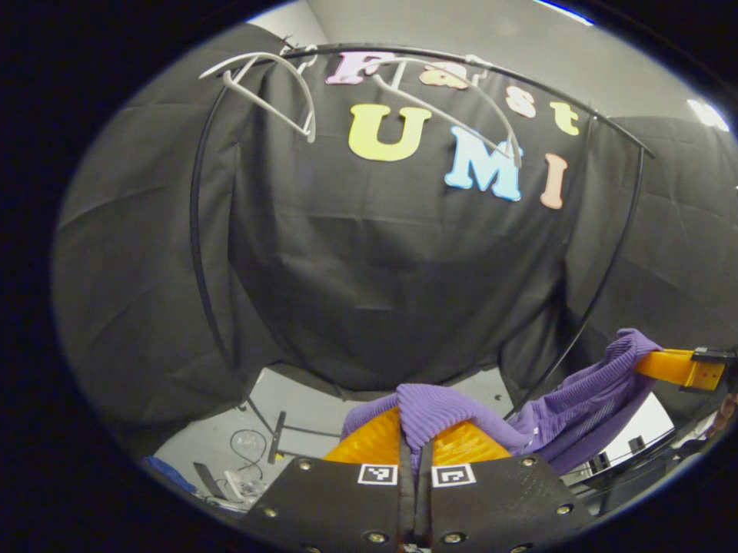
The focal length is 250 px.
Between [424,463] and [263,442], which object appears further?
[263,442]

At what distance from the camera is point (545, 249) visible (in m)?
0.93

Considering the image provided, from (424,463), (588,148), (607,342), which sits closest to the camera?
(424,463)

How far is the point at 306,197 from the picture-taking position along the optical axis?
84.2cm

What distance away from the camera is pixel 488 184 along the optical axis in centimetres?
80.2

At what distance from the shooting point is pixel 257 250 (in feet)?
2.94

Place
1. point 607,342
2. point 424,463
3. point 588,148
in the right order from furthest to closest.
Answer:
1. point 588,148
2. point 607,342
3. point 424,463

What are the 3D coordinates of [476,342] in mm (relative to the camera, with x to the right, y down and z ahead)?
(515, 374, 1072)

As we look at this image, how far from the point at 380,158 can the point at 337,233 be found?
36.3 centimetres

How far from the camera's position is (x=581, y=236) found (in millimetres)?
821

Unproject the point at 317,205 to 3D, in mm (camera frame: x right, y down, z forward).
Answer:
(-197, -292, 850)

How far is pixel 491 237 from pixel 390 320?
1.823 feet

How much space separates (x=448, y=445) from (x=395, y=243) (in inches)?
32.58

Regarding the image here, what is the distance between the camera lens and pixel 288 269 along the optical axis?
2.971 feet

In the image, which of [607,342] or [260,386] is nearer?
[607,342]

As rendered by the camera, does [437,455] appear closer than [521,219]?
Yes

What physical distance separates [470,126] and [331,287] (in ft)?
3.06

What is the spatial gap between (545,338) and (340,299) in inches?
42.84

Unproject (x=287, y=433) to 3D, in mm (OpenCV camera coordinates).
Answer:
(-367, 703, 754)

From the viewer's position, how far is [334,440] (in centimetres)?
76.3

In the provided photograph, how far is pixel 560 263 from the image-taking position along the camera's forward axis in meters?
0.93

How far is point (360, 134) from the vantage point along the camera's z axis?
807 mm

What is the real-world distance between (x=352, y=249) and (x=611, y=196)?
1.21m
